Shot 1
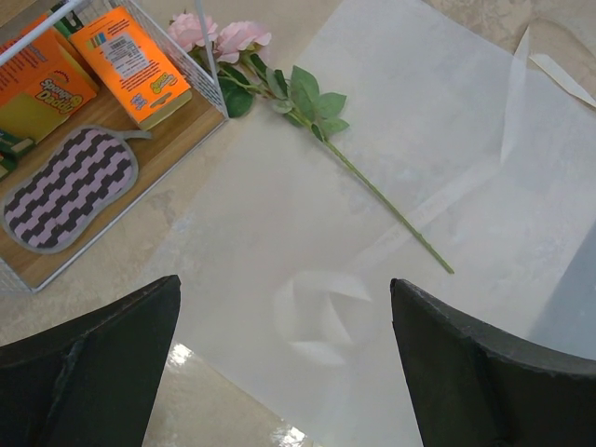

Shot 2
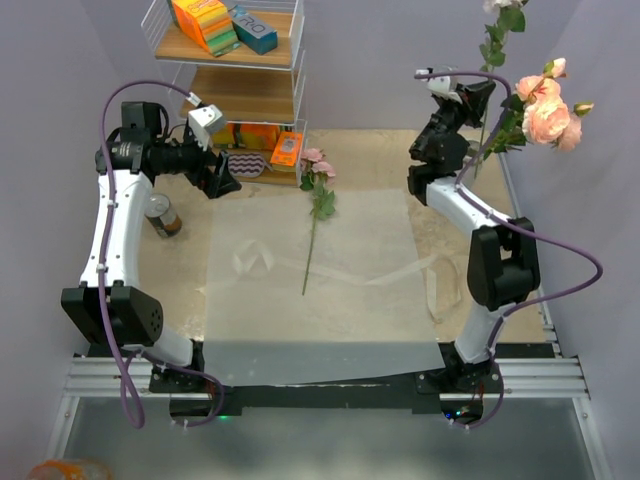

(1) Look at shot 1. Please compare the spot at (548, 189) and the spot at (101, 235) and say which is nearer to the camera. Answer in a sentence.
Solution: Looking at the spot at (548, 189) and the spot at (101, 235), the camera sits closer to the spot at (101, 235).
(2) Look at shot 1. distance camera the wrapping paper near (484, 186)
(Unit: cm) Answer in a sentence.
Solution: From the lens, the wrapping paper near (484, 186) is about 47.5 cm away.
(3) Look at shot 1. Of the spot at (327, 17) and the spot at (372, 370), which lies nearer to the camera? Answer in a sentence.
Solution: Out of the spot at (327, 17) and the spot at (372, 370), closest to the camera is the spot at (372, 370).
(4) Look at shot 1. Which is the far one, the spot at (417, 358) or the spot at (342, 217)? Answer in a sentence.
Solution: Depth comparison of the spot at (417, 358) and the spot at (342, 217): the farther is the spot at (342, 217).
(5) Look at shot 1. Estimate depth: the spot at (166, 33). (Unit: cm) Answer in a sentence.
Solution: Looking through the camera, the spot at (166, 33) is about 38.4 cm away.
